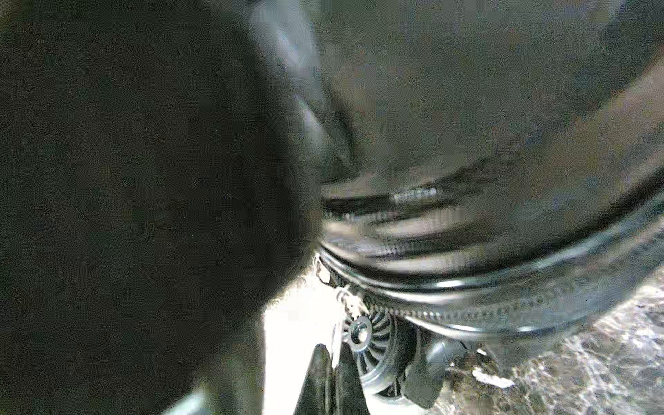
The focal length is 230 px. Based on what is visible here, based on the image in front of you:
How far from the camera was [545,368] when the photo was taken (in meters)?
0.12

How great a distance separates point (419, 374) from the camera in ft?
0.47

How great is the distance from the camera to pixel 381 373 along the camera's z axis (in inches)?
6.06

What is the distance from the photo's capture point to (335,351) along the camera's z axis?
18.3 centimetres

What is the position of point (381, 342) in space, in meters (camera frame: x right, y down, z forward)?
(0.037, 0.084, 0.161)

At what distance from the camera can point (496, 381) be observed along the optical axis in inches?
5.04

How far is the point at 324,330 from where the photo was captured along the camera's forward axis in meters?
0.20

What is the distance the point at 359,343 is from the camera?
6.66 inches

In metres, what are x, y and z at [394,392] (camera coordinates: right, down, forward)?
(0.042, 0.108, 0.148)

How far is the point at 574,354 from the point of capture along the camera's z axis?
118 millimetres
